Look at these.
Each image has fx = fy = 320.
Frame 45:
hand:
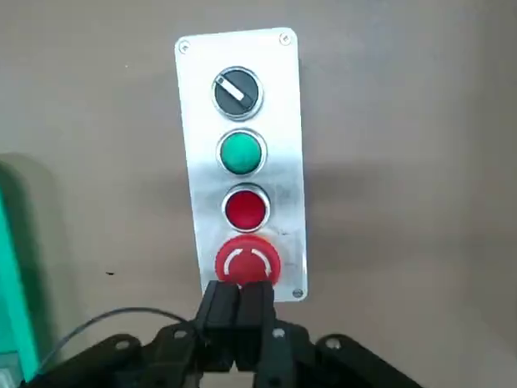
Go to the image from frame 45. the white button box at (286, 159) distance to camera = 19.3 cm
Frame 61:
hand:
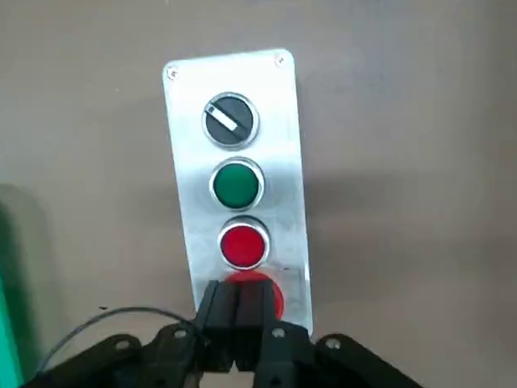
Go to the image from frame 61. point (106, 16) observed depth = 23.6 cm
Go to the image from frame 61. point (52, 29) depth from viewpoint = 24.0 cm
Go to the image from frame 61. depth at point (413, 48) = 22.5 cm
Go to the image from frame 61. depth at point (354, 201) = 24.6 cm
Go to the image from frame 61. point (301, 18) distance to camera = 22.7 cm
